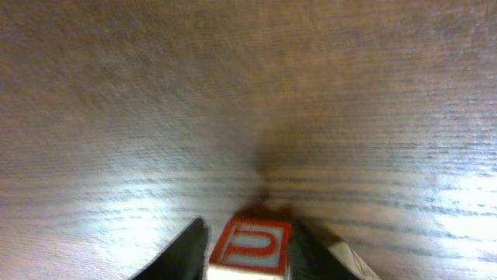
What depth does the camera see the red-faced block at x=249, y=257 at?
3.5 inches
